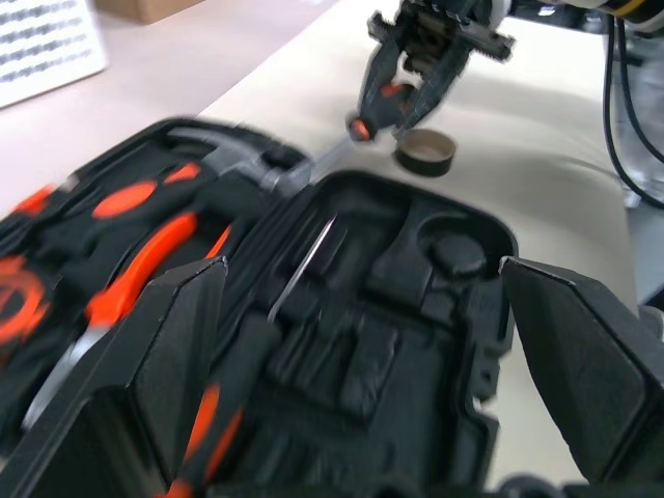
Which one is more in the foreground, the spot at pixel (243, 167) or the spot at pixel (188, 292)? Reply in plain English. Looking at the spot at pixel (243, 167) and the spot at pixel (188, 292), what sits nearer the lens is the spot at pixel (188, 292).
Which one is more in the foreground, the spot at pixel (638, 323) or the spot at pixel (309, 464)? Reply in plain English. Looking at the spot at pixel (638, 323) and the spot at pixel (309, 464), what sits nearer the lens is the spot at pixel (638, 323).
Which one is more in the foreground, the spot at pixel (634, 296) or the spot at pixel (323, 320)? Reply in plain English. Looking at the spot at pixel (634, 296) and the spot at pixel (323, 320), what sits nearer the lens is the spot at pixel (323, 320).
